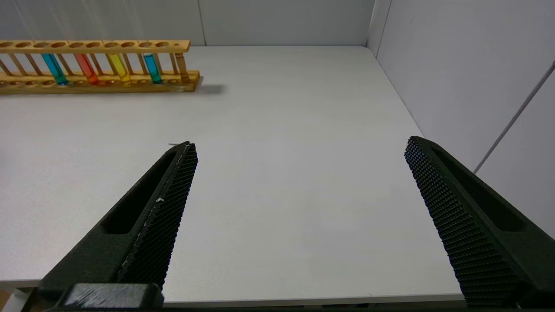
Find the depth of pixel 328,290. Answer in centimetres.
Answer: 26.7 cm
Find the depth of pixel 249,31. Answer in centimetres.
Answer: 75.0 cm
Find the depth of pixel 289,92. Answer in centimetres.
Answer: 59.1 cm
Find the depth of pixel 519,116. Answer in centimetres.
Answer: 32.0 cm
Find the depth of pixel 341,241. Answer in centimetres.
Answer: 31.2 cm
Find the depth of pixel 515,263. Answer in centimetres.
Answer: 6.7 cm
